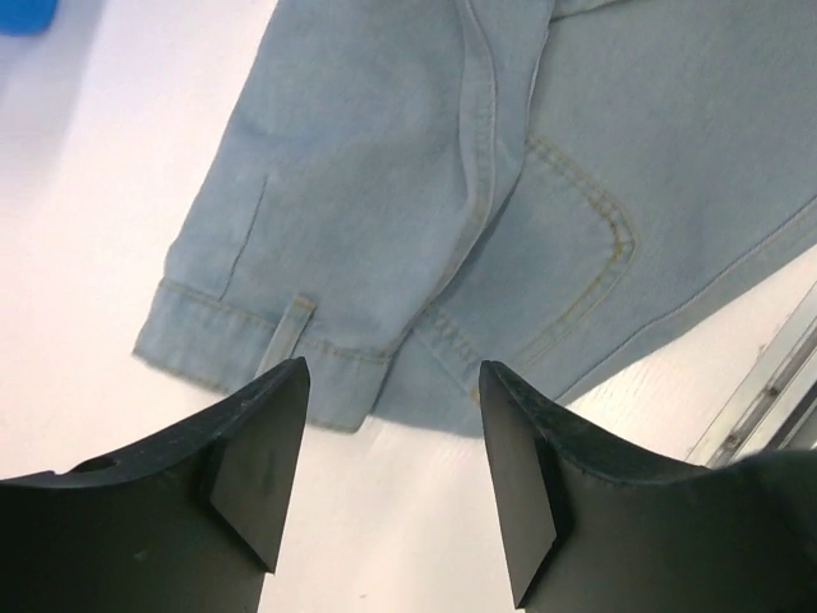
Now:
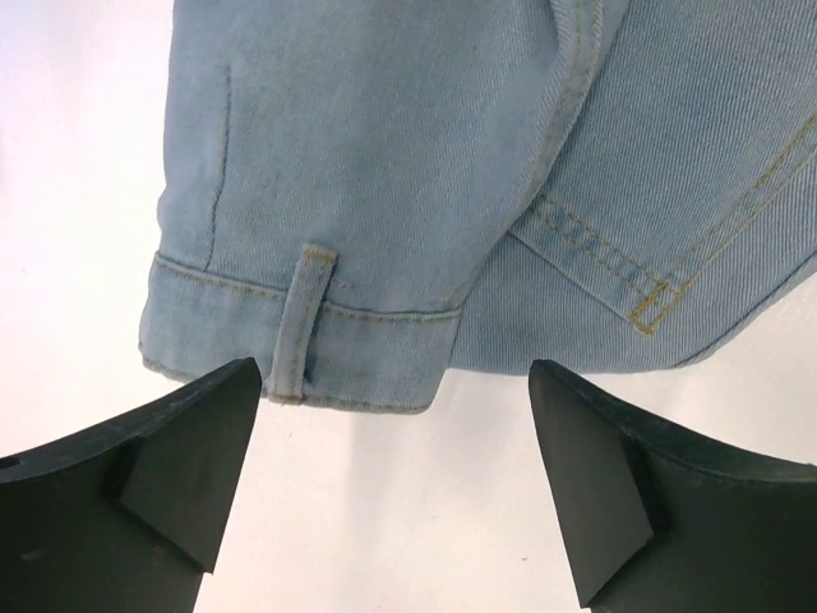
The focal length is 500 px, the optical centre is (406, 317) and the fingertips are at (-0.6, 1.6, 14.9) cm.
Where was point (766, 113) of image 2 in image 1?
[564, 278]
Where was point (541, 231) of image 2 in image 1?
[423, 322]
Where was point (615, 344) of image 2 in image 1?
[459, 411]
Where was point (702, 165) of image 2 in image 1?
[525, 302]
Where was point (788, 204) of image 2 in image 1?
[575, 338]
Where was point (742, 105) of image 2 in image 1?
[551, 271]
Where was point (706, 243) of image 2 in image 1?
[526, 352]
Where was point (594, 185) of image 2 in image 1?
[460, 299]
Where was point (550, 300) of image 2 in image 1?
[421, 370]
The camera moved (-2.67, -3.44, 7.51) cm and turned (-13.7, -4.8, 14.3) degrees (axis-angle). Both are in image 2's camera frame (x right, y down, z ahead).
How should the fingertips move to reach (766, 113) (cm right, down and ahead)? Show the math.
In image 1: (564, 278)
Lens distortion: small
Without the rotation = (564, 278) rotated by (13.7, 4.8, -14.3) degrees = (590, 103)
Parallax in x = 590 - 766 = -176 px
Pixels from centre = 590 - 406 = 184 px
Depth = (focal length * move right - pixels from centre * move ahead) / parallax = (500 * (-2.67) - 184 * 7.51) / (-176) = (-1335 - 1381.84) / (-176) = -2716.84 / (-176) = 15.4 cm
Right of the camera: about 11.4 cm
Down from the camera: about -6.5 cm
Offset = (right, down, depth) - fingertips = (11.4, -6.5, 15.4) - (-0.6, 1.6, 14.9) = (12.0, -8.1, 0.5) cm
Between the fingers? no
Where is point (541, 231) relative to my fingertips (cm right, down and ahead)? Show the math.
In image 1: (423, 322)
Lens distortion: small
Without the rotation = (423, 322) rotated by (13.7, 4.8, -14.3) degrees = (451, 191)
Parallax in x = 451 - 541 = -90 px
Pixels from centre = 451 - 406 = 45 px
Depth = (focal length * move right - pixels from centre * move ahead) / parallax = (500 * (-2.67) - 45 * 7.51) / (-90) = (-1335 - 337.95) / (-90) = -1672.95 / (-90) = 18.6 cm
Right of the camera = (x - centre x) * depth / focal length = (541 - 406) * 18.6 / 500 = 5.0 cm
Down from the camera = (y - centre y) * depth / focal length = (231 - 317) * 18.6 / 500 = -3.2 cm
Offset = (right, down, depth) - fingertips = (5.0, -3.2, 18.6) - (-0.6, 1.6, 14.9) = (5.6, -4.8, 3.7) cm
Between the fingers? no
